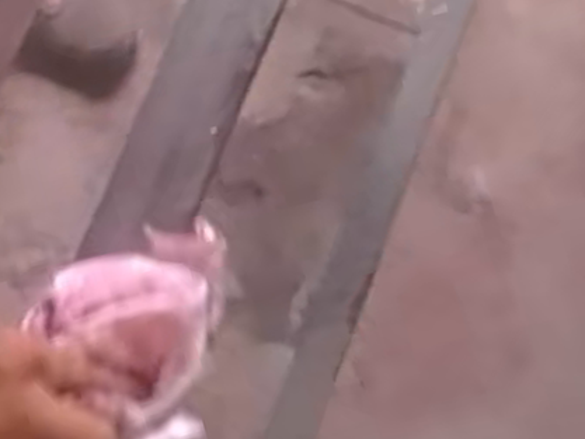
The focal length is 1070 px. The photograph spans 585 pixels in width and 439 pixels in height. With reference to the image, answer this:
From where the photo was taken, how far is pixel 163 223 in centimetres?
59.1

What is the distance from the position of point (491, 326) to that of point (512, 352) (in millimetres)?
34

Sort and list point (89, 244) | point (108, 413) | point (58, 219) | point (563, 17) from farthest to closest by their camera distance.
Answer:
point (563, 17) > point (58, 219) > point (89, 244) > point (108, 413)

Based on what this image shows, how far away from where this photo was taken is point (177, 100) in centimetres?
61.8

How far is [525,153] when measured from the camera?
1.163m

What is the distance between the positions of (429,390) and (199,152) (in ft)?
1.813

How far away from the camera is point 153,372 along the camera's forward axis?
55.6 cm

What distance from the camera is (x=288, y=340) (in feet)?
3.588

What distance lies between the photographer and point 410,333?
3.595 ft

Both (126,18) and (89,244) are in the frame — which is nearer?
(89,244)

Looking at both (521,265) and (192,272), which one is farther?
(521,265)

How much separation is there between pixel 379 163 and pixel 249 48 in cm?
10.1

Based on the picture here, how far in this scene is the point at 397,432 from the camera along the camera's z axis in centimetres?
106.7

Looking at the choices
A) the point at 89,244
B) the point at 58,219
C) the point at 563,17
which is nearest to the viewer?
the point at 89,244

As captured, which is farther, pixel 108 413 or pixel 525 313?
pixel 525 313

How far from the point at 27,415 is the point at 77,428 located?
1.00 inches

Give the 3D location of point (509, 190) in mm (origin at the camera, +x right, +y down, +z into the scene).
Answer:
(228, -31, 1149)

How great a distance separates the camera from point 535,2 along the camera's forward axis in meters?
1.210

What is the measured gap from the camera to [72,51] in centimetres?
113.0

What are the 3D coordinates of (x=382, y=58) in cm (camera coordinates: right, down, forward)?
(9.4, -17.1, 114.7)

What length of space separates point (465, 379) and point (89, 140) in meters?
0.458

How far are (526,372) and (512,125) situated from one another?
264mm

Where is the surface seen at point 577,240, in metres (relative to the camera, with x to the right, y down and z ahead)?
(0.295, 0.022, 1.141)
